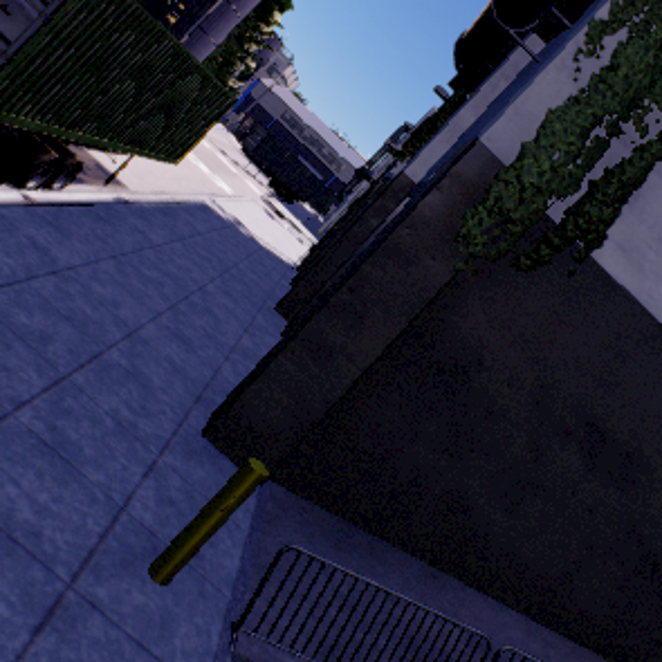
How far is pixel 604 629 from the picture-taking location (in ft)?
33.2

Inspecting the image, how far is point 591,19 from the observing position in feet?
26.6

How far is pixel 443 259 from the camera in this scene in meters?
8.71

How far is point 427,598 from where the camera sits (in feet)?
29.7

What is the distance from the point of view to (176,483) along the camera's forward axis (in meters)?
7.72

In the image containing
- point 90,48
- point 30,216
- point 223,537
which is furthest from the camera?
point 30,216

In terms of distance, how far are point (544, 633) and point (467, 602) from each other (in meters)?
1.25

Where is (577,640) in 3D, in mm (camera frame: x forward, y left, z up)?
(10143, -3391, -4106)

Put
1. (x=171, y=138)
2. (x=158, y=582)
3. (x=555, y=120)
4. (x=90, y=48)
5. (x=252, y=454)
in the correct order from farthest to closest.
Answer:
(x=171, y=138) > (x=90, y=48) > (x=252, y=454) > (x=555, y=120) > (x=158, y=582)

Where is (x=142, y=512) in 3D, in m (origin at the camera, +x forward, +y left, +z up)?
(6.84, 1.63, -1.55)

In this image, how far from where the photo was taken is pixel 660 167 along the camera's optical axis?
8.94 meters

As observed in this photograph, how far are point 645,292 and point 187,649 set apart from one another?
6865 mm

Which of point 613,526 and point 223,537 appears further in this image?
point 613,526

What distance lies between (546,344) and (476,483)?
206 cm

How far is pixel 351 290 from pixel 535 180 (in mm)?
2595

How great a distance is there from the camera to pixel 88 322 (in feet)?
30.5

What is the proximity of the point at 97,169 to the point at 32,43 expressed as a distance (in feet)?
32.0

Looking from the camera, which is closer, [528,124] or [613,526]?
[528,124]

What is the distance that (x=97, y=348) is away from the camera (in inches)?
349

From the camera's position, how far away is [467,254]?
28.5 ft

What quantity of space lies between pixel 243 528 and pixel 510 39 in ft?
39.9

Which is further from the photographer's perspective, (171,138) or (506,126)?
(171,138)

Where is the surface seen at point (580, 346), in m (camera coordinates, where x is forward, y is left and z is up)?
(9.40, -3.34, -0.17)
